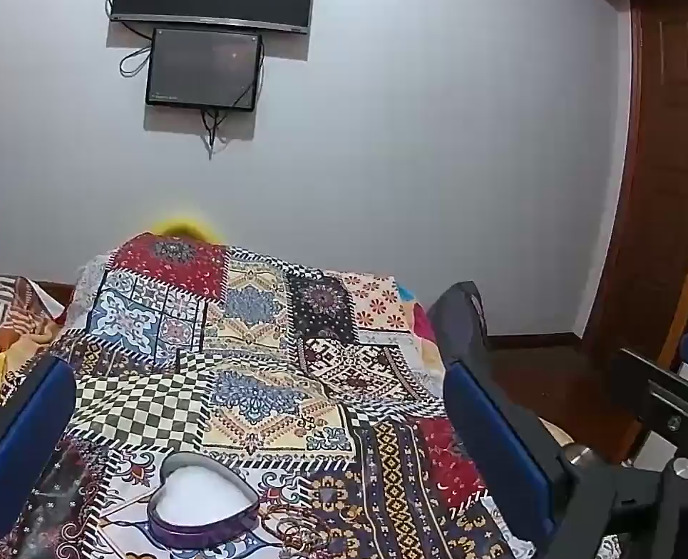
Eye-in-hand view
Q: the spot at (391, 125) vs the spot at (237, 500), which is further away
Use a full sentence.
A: Comparing how far the spot at (391, 125) and the spot at (237, 500) are from the camera, the farther is the spot at (391, 125).
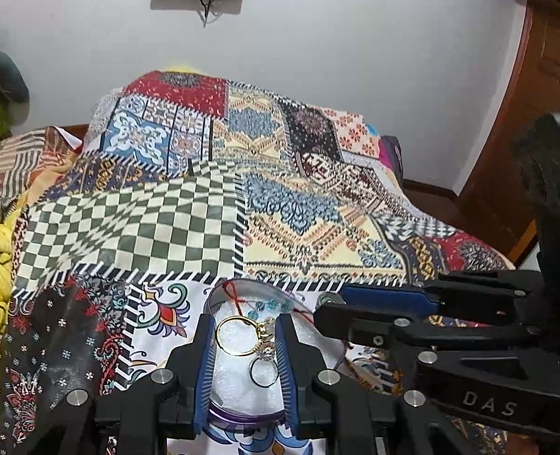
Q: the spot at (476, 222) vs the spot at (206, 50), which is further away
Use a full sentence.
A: Comparing how far the spot at (476, 222) and the spot at (206, 50) are from the camera, the farther is the spot at (476, 222).
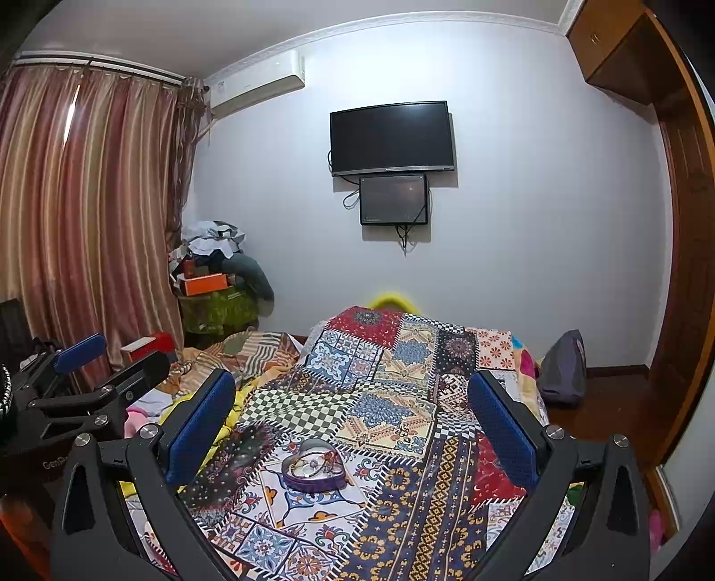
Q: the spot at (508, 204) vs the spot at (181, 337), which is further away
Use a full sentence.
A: Comparing how far the spot at (508, 204) and the spot at (181, 337) are from the camera, the farther is the spot at (181, 337).
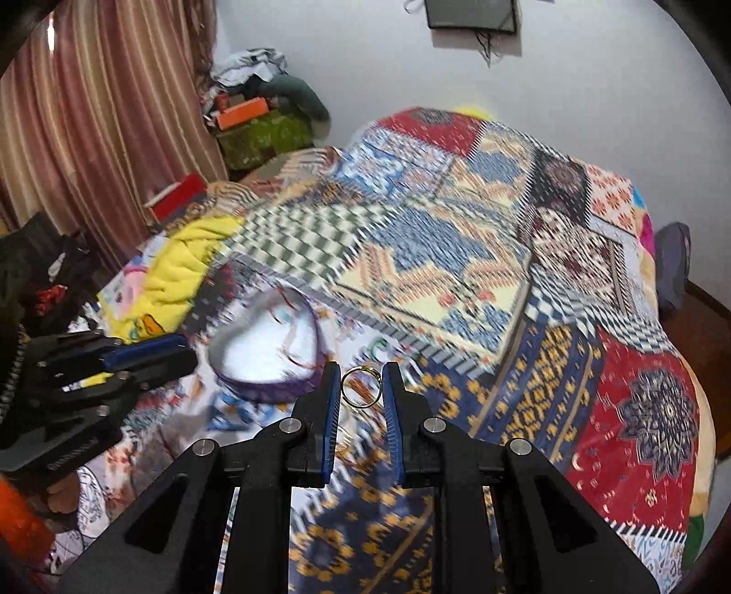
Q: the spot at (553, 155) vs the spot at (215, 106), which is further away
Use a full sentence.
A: Comparing how far the spot at (553, 155) and the spot at (215, 106) are from the camera, the farther is the spot at (215, 106).
